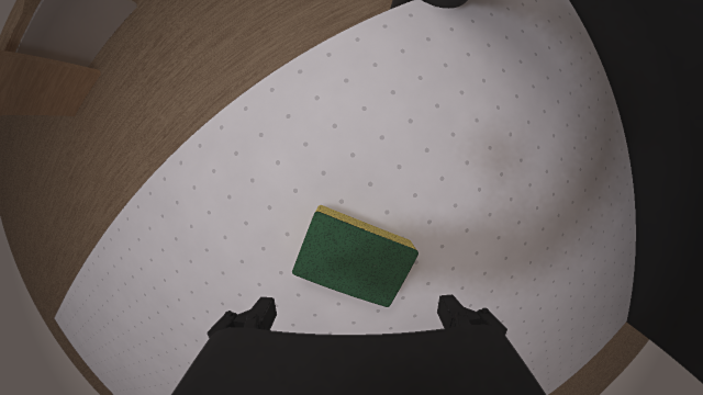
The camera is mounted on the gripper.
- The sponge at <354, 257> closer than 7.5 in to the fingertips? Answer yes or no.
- yes
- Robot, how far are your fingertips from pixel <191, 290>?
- 10.6 in
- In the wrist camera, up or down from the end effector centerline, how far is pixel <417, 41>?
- up by 8.8 in
